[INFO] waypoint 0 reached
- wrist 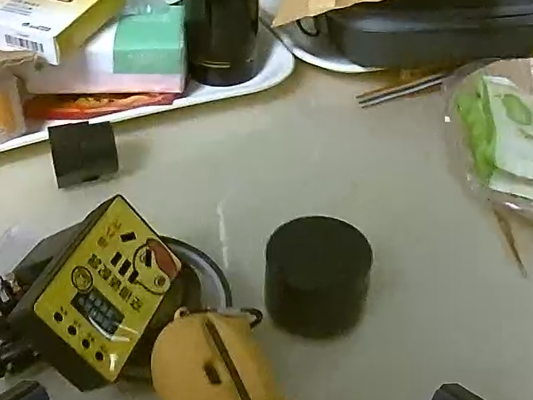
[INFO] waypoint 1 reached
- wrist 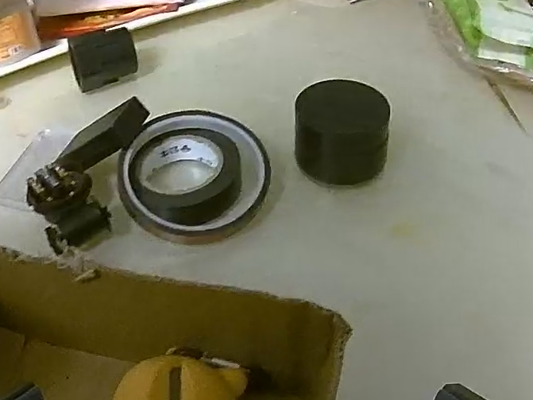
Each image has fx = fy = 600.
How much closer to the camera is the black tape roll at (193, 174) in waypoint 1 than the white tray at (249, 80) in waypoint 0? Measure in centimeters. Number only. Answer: 14.4
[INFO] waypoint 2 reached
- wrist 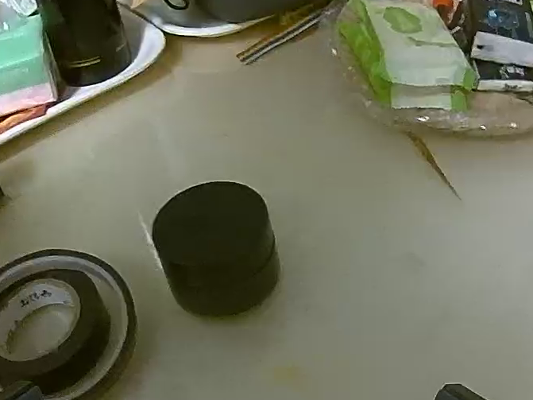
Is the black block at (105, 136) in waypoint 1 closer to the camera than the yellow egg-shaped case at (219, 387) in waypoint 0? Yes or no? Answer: No.
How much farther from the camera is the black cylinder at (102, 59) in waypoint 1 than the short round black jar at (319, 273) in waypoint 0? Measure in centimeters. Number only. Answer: 11.5
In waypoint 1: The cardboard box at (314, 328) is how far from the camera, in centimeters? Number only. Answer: 21.7
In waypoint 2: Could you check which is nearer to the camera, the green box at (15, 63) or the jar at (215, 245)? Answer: jar
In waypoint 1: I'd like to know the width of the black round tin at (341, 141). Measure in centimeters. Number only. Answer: 5.6
